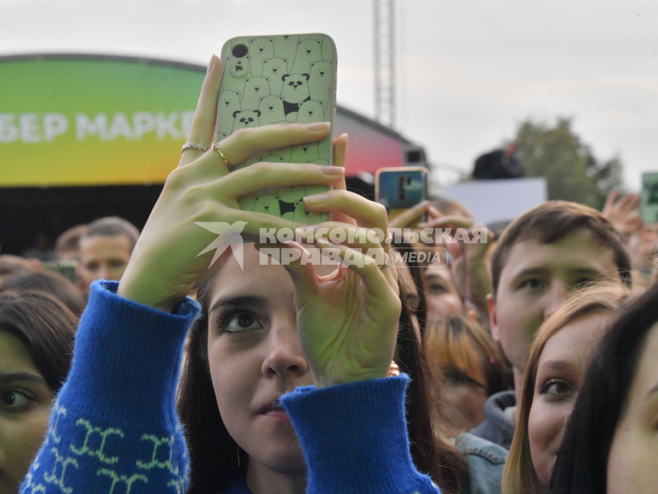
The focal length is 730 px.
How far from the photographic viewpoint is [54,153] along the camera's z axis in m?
7.54

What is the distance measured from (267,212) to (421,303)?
47.2 inches

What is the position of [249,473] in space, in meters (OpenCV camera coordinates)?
(-0.18, 0.52, 1.70)

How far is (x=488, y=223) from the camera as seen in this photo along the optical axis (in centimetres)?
548

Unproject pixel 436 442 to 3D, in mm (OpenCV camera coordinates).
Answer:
(276, 501, 1872)

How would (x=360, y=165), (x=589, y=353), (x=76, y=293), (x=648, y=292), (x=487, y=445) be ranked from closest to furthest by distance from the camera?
(x=648, y=292)
(x=589, y=353)
(x=487, y=445)
(x=76, y=293)
(x=360, y=165)

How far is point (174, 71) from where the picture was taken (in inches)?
286

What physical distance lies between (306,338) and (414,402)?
0.63 metres

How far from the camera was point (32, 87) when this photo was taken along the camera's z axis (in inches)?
293

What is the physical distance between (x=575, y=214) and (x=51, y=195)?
9.27 meters

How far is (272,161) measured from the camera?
124 cm

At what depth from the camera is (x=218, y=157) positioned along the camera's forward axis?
1.23 meters

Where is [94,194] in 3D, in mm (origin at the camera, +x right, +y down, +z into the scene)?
(-3359, -754, 10540)

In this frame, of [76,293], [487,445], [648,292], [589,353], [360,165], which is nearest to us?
[648,292]

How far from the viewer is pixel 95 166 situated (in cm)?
774

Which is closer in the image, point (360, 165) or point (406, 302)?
point (406, 302)

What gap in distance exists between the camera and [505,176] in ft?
28.0

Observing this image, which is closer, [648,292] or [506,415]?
[648,292]

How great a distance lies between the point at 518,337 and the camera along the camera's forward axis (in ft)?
8.87

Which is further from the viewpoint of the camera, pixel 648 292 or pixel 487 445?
pixel 487 445

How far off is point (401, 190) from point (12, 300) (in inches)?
69.9

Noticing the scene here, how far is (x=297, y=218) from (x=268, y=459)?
56 centimetres

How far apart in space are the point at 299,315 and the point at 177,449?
0.33 metres
